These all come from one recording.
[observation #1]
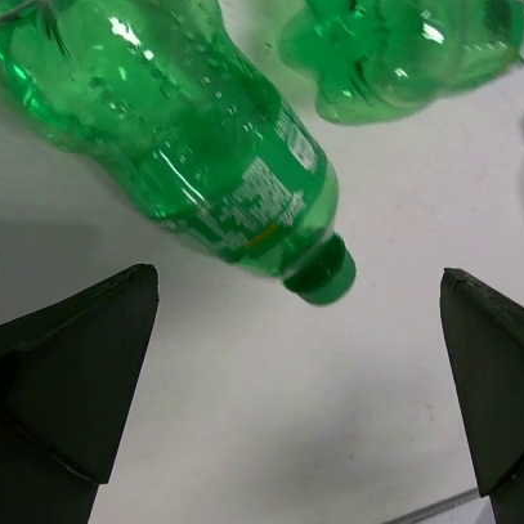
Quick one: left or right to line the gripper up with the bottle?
right
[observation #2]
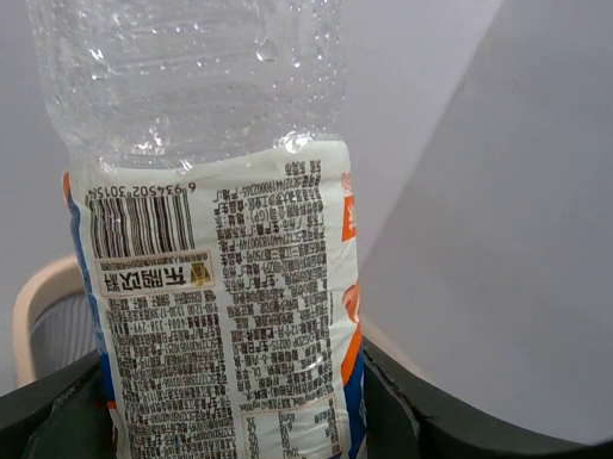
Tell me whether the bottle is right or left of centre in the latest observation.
left
